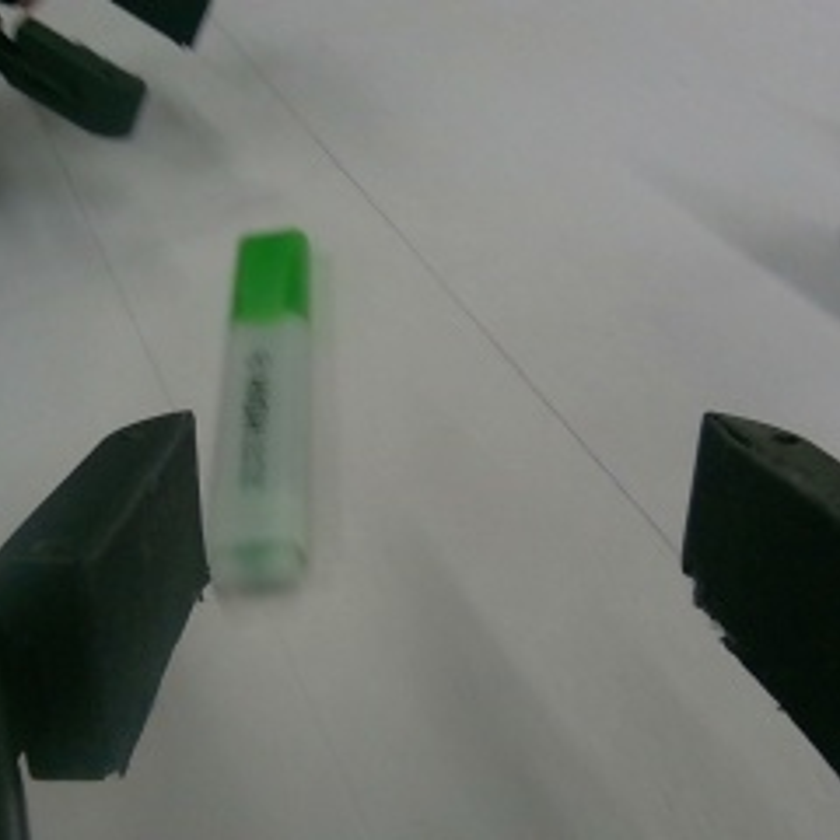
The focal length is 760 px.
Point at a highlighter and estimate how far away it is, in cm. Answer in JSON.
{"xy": [264, 404], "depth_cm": 20.6}
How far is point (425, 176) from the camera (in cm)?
27.8
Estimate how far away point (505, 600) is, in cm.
18.1
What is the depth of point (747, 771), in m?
0.154
